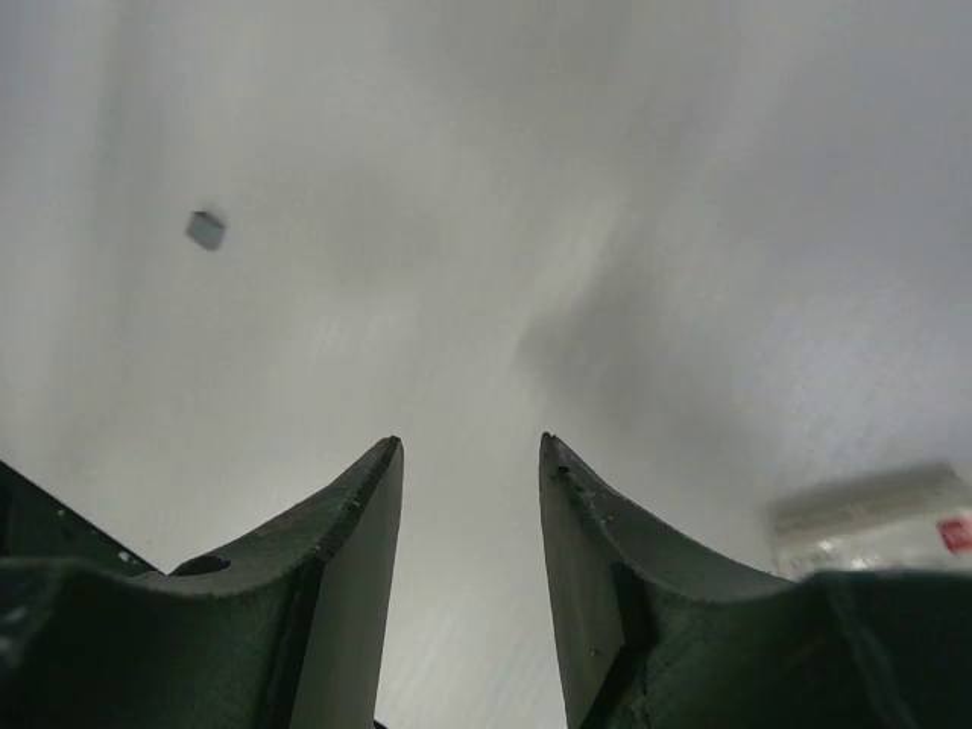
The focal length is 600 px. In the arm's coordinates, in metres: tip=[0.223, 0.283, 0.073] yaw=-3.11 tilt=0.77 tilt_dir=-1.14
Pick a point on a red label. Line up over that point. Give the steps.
Red label: at (957, 532)
Where the gripper would land: (533, 399)
Error right in the picture ≈ 0.120 m
Error up in the picture ≈ -0.022 m
Picture right, in the arm's axes = (cos(yaw), sin(yaw)) = (cos(-3.11), sin(-3.11)) = (-1.000, -0.032)
Picture up, in the arm's axes = (-sin(yaw), cos(yaw)) = (0.032, -1.000)
Move = error right × picture right + error up × picture up = 0.120 × (-1.000, -0.032) + (-0.022) × (0.032, -1.000) = (-0.121, 0.018) m
Goal = tip + move = (0.223, 0.283) + (-0.121, 0.018) = (0.102, 0.301) m
Distance to move = √((-0.121)² + 0.018²) = 0.122 m
Lined up to begin with (within 0.02 m)? 0.122 ≥ 0.02, so no
